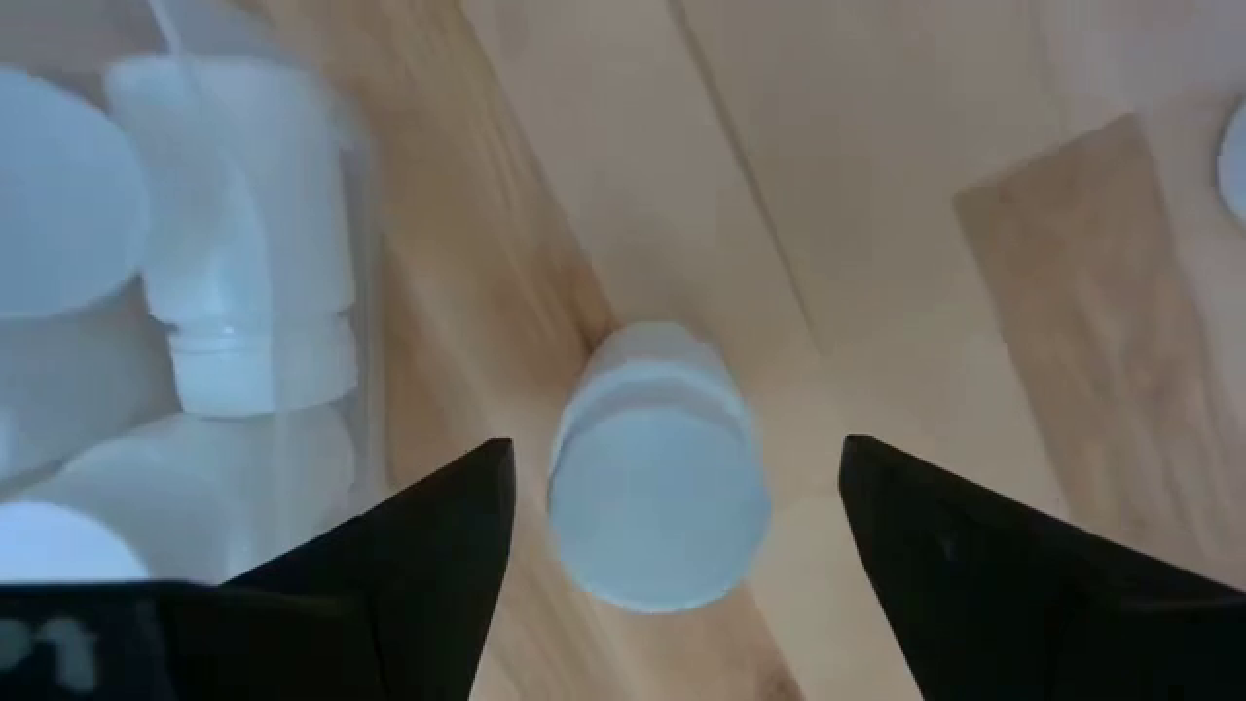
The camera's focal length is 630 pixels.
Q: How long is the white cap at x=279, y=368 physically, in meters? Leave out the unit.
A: 0.037
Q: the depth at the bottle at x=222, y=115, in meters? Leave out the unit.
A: 0.118
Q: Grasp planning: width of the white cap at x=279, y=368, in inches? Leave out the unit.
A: 0.7
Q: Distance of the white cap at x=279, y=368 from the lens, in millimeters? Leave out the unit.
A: 128
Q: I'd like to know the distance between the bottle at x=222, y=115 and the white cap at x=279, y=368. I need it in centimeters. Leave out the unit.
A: 4.9
